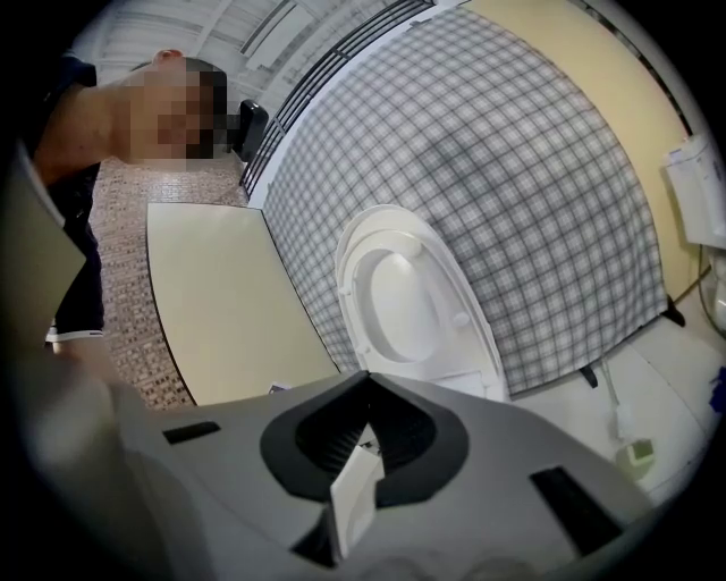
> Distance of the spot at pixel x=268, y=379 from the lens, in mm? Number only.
820
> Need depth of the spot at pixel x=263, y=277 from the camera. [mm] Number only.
1061
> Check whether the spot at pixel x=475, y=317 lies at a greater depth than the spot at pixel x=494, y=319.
No
